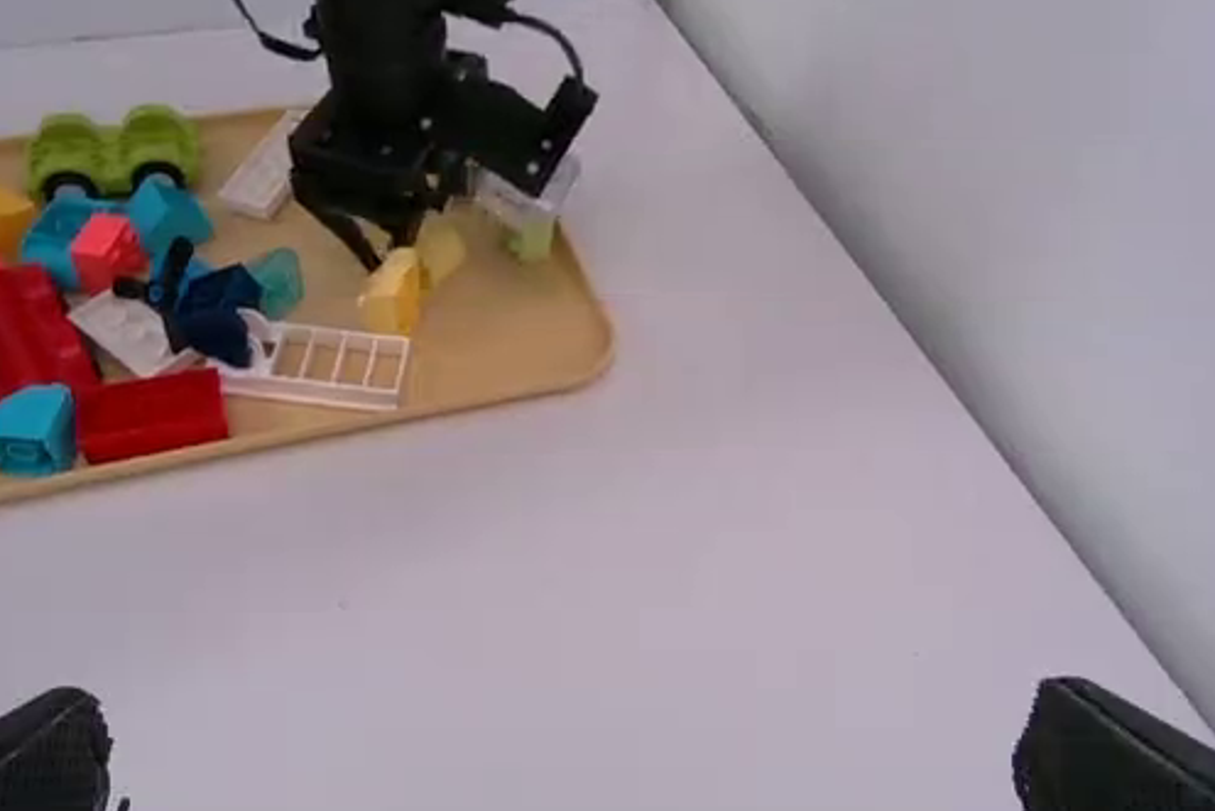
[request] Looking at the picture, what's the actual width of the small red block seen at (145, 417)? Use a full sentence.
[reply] The small red block seen at (145, 417) is approximately 3.5 centimetres in width.
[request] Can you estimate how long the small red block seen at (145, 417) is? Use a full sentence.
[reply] Measured along its longest side, the small red block seen at (145, 417) is about 6.3 centimetres.
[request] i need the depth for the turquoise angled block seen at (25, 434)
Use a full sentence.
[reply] In camera coordinates, the turquoise angled block seen at (25, 434) has a depth of 41.4 centimetres.
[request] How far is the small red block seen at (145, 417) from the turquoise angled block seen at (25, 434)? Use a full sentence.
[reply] The distance from the small red block seen at (145, 417) to the turquoise angled block seen at (25, 434) is 4.9 centimetres.
